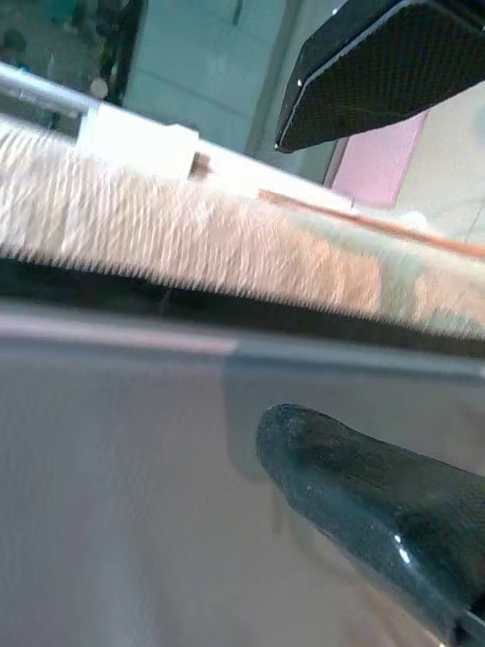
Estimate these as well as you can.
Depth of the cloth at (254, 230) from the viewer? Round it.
10 centimetres

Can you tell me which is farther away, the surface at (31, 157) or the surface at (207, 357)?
The surface at (207, 357)

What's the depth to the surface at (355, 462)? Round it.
7 centimetres

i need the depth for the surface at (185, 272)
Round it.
9 centimetres

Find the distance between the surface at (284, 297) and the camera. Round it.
11 centimetres

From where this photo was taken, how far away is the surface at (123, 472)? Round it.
10 centimetres

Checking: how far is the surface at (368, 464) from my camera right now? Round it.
7 centimetres

